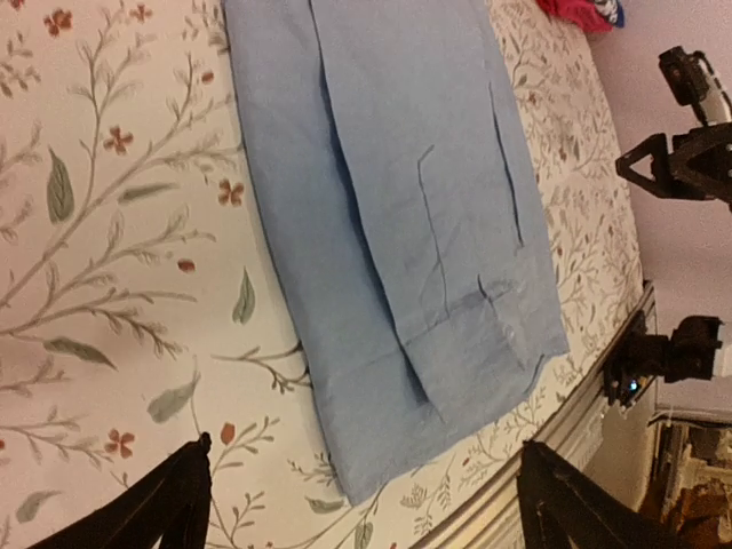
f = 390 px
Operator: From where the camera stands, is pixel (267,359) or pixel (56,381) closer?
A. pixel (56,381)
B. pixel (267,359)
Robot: A
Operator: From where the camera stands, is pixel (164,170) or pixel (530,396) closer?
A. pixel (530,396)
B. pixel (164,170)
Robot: B
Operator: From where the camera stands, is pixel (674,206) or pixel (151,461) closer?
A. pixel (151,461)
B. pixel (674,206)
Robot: A
